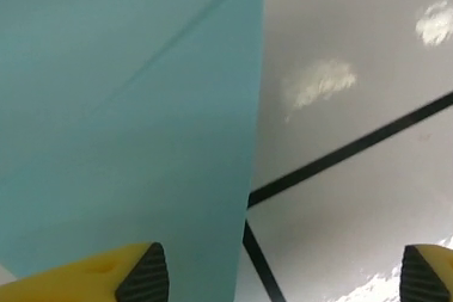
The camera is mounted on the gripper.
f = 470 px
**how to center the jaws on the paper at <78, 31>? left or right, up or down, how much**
5.8 cm to the left and 2.9 cm up

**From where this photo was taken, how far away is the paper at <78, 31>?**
13.2 cm

